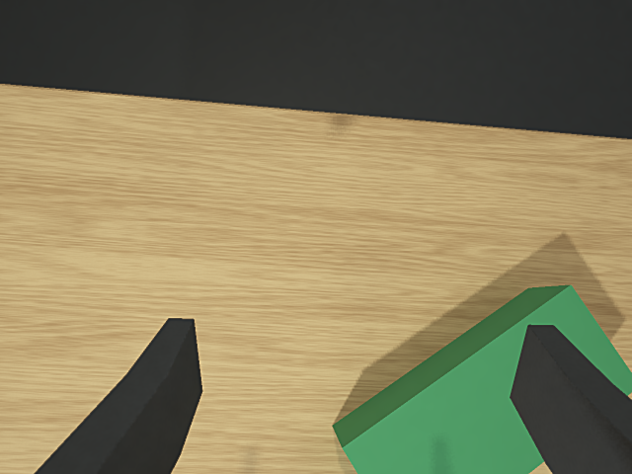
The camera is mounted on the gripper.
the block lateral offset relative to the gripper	right: 2.4in
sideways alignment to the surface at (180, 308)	left: 3.3in
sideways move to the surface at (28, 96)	left: 6.8in
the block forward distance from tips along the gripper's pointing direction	2.7in
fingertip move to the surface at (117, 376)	left: 4.4in, down: 3.3in, forward: 3.5in
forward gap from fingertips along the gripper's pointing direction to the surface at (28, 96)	6.5in
